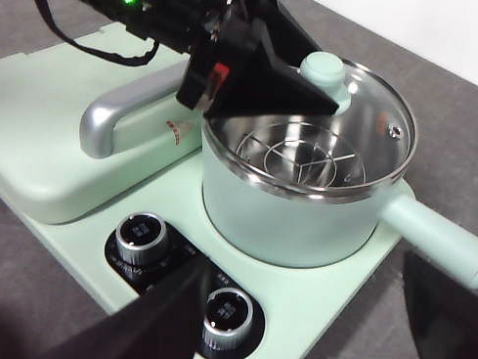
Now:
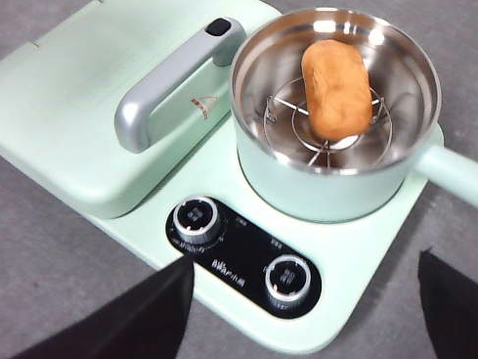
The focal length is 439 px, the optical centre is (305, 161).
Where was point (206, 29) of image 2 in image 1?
hidden
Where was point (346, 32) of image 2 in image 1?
hidden
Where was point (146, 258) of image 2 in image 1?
[75, 273]
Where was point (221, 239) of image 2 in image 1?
[163, 264]
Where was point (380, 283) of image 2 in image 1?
[332, 350]
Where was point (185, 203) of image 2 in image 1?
[132, 217]
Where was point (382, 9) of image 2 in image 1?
hidden
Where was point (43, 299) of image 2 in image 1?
out of view
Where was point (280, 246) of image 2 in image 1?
[226, 281]
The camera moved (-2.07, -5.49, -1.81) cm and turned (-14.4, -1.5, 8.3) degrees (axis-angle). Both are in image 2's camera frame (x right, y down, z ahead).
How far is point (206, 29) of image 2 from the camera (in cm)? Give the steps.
In image 1: hidden, so can't triangulate
Depth by eye ≈ 35.7 cm
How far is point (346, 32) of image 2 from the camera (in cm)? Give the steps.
In image 1: hidden, so can't triangulate
Depth by eye ≈ 36.3 cm
